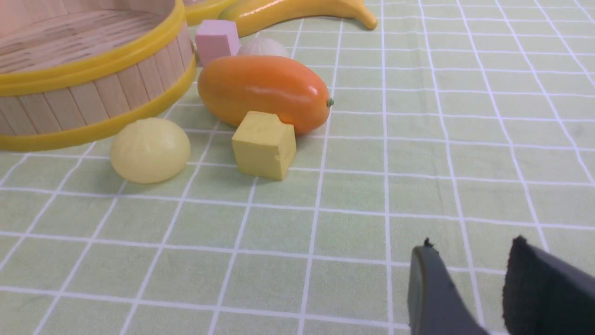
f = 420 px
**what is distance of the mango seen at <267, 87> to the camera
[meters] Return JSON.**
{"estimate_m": 0.315}

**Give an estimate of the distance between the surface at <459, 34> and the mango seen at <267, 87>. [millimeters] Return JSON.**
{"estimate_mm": 240}

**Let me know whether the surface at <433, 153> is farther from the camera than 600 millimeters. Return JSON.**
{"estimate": false}

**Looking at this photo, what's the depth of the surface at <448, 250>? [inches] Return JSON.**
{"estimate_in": 10.2}

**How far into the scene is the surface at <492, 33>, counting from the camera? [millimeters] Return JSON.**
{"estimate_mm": 434}

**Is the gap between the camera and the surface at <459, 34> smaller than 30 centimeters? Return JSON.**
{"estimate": false}

